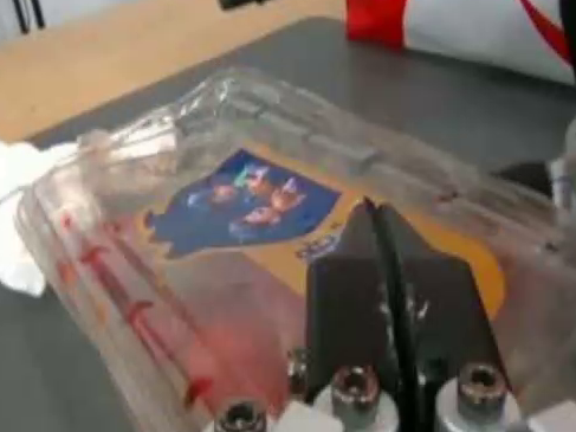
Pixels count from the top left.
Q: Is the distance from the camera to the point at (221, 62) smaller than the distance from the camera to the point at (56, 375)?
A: No
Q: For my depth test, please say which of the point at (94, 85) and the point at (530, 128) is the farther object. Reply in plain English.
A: The point at (94, 85), by depth.
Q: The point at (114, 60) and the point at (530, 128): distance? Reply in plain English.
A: It's about 34.9cm.
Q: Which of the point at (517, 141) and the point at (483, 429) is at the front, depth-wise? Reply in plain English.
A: The point at (483, 429), by the look of it.
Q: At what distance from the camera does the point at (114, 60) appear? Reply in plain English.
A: The point at (114, 60) sits about 49.6cm away.
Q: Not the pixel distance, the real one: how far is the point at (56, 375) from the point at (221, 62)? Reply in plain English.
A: They're about 27.2cm apart.
